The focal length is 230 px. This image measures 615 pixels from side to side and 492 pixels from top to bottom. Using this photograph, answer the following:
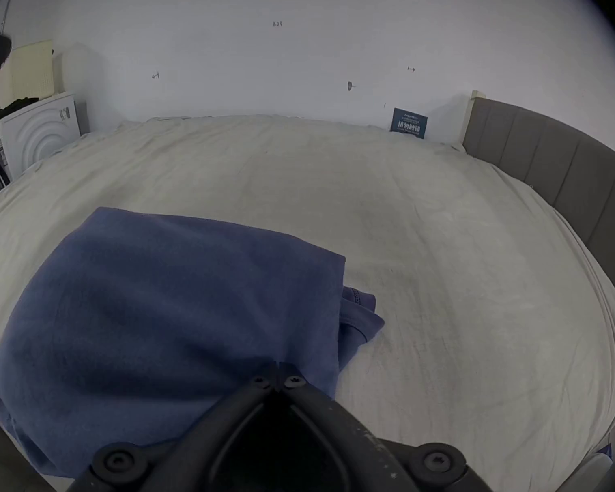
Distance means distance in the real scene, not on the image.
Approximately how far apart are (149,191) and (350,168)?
0.998 feet

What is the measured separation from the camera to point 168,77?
83.1 centimetres

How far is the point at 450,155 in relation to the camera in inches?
24.87

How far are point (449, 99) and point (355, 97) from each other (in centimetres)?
47.8

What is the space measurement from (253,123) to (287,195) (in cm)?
50.8

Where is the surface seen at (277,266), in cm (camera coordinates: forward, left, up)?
(13.5, 1.8, -1.2)

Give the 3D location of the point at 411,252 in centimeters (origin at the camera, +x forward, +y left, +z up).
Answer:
(21.5, -10.3, -0.5)

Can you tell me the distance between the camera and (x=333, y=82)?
88.1 cm

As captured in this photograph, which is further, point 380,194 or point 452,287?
point 380,194

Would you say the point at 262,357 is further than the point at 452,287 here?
No

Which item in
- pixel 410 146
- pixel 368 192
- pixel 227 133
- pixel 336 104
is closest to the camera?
pixel 368 192

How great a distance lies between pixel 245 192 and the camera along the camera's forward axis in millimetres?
265

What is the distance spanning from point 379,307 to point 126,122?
5.101 feet

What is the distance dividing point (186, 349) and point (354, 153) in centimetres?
44.3

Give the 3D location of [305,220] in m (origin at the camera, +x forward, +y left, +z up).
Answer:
(0.234, 0.002, 0.026)

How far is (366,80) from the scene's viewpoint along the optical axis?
0.863 m

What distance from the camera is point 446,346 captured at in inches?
5.44

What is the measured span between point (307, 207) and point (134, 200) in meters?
0.218

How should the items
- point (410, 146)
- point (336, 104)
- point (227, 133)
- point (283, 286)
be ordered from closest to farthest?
1. point (283, 286)
2. point (227, 133)
3. point (410, 146)
4. point (336, 104)

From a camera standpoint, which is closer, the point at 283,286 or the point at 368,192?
the point at 283,286

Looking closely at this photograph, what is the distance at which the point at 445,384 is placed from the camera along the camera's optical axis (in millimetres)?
115

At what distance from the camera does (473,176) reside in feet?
1.568

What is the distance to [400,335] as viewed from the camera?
14.4cm
